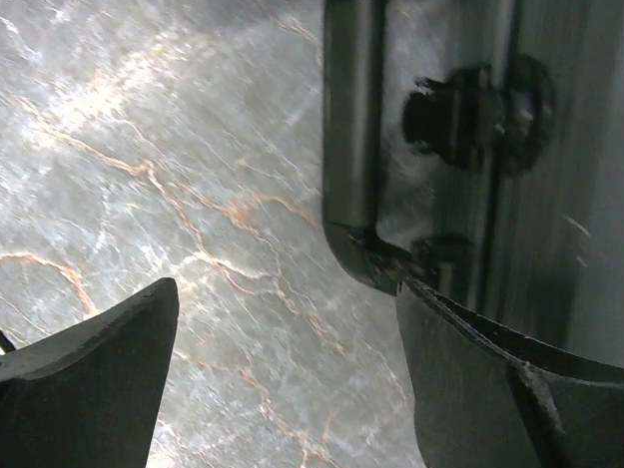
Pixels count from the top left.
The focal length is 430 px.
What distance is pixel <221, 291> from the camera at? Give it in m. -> It's roughly 0.211 m from the lens.
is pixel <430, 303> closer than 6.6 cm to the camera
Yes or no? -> No
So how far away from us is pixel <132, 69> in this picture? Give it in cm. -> 18.0 cm or so.
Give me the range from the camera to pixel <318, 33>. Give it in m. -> It's about 0.183 m away.
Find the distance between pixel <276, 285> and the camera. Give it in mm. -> I'd say 212 mm.
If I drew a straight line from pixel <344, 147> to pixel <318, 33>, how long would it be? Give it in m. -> About 0.050 m apart.
